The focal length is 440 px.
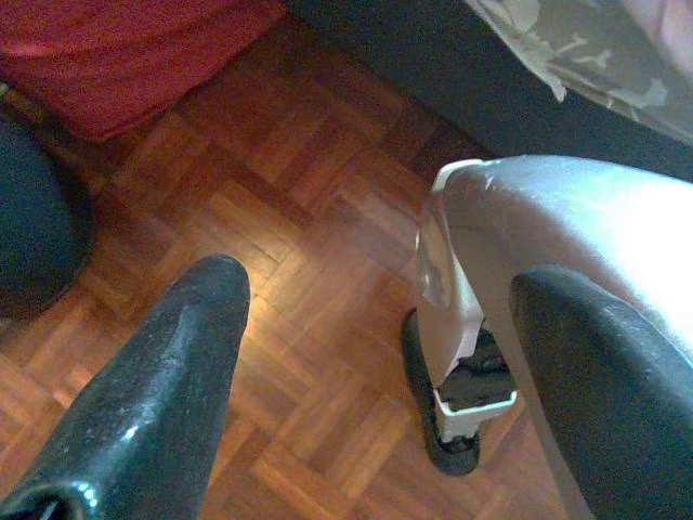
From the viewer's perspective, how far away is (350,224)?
1.921ft

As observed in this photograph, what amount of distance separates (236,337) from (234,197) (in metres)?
0.528

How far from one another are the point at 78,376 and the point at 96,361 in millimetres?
28

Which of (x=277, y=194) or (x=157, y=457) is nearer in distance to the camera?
(x=157, y=457)

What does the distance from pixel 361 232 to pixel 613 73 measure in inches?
13.13

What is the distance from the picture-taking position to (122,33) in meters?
0.449

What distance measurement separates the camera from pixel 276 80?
1.993ft

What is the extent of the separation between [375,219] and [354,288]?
0.097 m

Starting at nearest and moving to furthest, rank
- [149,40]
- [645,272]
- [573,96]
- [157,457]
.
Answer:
[157,457]
[645,272]
[573,96]
[149,40]

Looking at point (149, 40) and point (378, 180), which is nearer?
point (149, 40)

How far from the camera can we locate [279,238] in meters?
0.582

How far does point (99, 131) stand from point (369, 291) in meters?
0.409

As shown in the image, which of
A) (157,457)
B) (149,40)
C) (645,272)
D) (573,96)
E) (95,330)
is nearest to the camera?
(157,457)

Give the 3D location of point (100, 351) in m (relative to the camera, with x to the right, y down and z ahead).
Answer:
(-0.312, 0.120, 0.554)

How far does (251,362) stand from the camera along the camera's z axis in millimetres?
558

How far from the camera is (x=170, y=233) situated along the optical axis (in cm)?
58.0

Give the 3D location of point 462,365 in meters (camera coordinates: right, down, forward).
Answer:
(0.083, 0.077, 0.310)

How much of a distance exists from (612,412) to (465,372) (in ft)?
0.855

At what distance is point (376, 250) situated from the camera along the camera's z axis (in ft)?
1.904

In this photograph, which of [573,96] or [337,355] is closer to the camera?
[573,96]

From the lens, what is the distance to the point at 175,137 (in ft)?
1.956

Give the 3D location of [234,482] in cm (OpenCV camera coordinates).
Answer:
(-13.6, 27.6, 53.2)

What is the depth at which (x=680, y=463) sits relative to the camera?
0.056 m
